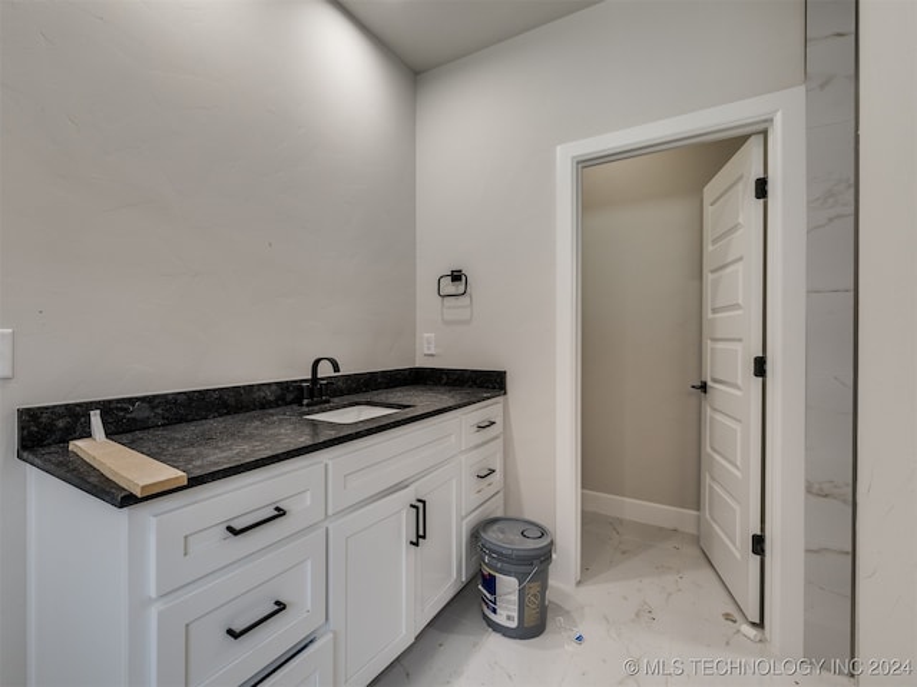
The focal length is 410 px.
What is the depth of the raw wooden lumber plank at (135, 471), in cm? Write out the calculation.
Endpoints: (71, 441), (178, 488)
Real span ≈ 23.7 cm
Span in pixels = √((178 − 71)² + (488 − 441)²) = 117 px
Depth = focal length × real span ÷ span in pixels = 410 × 23.7 ÷ 117 = 83.1 cm
